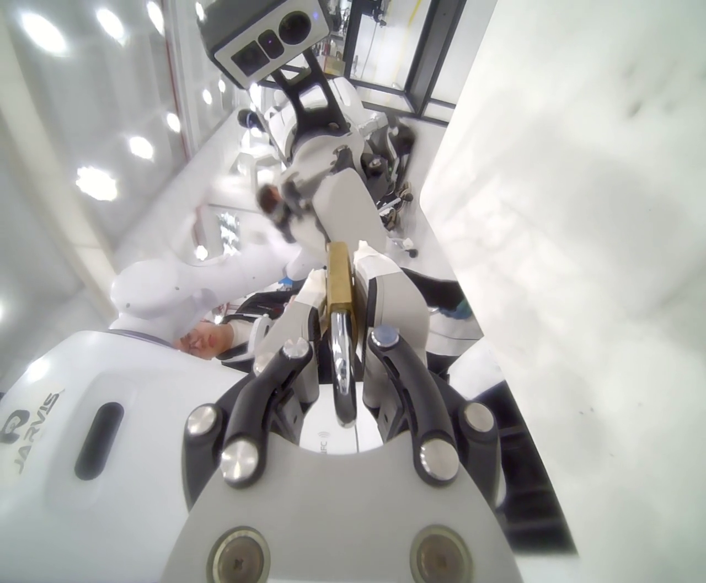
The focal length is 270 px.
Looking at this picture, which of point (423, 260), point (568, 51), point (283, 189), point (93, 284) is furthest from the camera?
point (93, 284)

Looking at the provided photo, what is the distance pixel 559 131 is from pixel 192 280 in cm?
54.0

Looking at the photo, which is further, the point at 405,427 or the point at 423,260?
the point at 423,260

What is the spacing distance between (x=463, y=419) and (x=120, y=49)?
506.2 centimetres

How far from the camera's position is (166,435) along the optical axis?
0.262 metres

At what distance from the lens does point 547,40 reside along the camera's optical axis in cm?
25.6

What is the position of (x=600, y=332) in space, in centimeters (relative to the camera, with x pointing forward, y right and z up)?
(19.4, 19.1, -3.9)

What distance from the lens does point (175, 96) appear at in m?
3.946

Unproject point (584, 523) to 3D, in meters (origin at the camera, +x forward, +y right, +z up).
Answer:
(0.179, 0.178, -0.185)

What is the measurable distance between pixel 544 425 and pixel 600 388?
6.7cm

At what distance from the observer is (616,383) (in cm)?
17.8

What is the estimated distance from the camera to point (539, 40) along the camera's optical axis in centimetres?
26.7

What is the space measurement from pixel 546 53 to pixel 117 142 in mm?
4838

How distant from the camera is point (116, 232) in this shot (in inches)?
145.68

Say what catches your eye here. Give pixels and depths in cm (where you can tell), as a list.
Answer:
- brass padlock (336, 275): 11.1 cm
- silver shackle (341, 354)

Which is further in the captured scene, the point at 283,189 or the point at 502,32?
the point at 502,32

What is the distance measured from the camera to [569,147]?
0.231m

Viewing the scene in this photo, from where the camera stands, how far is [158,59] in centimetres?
349.3
